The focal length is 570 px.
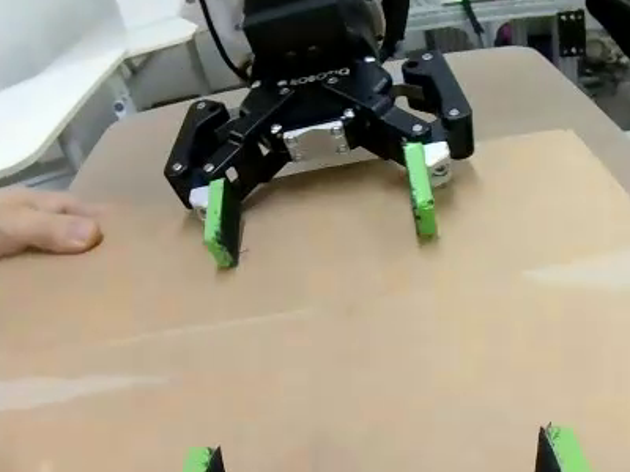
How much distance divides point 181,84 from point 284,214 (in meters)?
2.36

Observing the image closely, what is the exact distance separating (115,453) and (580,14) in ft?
5.36

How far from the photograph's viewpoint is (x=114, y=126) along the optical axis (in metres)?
0.76

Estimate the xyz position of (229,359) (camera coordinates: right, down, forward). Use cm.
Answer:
(-3.2, 4.5, 20.5)

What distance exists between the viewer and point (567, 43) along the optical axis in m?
1.46

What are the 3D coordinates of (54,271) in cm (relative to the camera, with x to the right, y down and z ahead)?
(-14.1, 1.7, 28.8)

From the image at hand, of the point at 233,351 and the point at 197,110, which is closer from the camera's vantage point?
the point at 233,351

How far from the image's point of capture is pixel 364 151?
312mm

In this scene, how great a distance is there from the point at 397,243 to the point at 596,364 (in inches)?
4.24

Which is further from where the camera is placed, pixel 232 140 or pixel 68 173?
pixel 68 173

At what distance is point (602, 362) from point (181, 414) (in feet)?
0.45

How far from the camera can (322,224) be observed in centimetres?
27.0

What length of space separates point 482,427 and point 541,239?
0.322 feet

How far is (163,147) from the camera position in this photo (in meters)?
0.66

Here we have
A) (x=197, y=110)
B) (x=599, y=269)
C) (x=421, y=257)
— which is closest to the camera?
(x=599, y=269)

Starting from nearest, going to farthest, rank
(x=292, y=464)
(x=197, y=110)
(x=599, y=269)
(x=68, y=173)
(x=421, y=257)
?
(x=292, y=464)
(x=599, y=269)
(x=421, y=257)
(x=197, y=110)
(x=68, y=173)

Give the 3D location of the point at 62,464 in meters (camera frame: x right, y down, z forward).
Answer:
(-0.089, 0.078, 0.174)

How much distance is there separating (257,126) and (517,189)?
130 millimetres

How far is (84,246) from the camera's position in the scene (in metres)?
0.29

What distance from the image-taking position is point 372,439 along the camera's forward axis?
154mm

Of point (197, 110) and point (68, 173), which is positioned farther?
point (68, 173)

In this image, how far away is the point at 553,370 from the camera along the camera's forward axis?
15.9 centimetres

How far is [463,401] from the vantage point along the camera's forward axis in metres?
0.16
